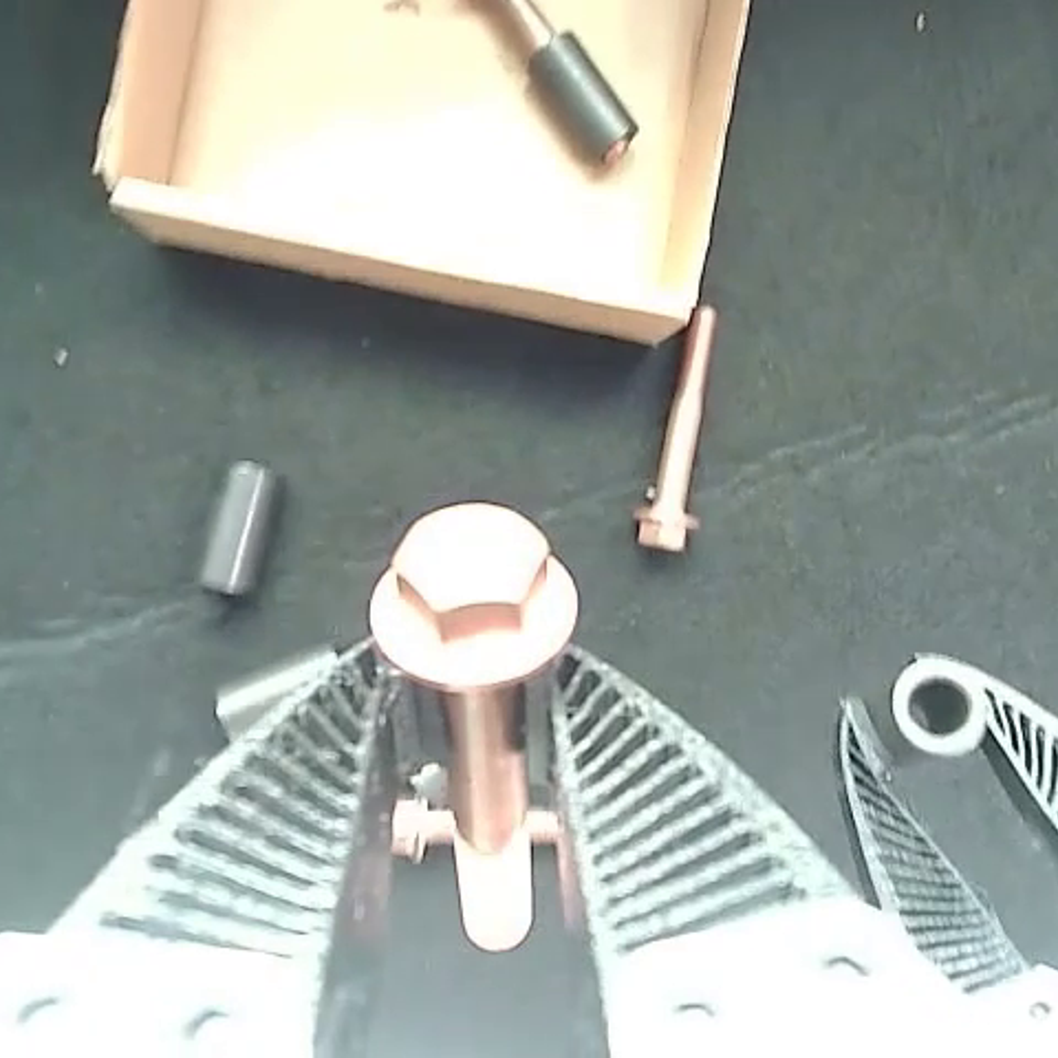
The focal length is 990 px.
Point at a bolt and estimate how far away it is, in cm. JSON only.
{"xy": [474, 602], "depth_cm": 11.0}
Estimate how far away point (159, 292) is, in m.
0.33
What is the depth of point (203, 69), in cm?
34.0
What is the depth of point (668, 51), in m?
0.35
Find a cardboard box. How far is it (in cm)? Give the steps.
Pixel: (373, 241)
Edge pixels: (117, 71), (719, 176)
Span in the image = sqrt((719 - 117)**2 + (176 - 71)**2) = 611 px
Physical span ~ 18.9 cm
Distance = focal length * physical span / span in the image = 990 * 18.9 / 611 = 30.6 cm
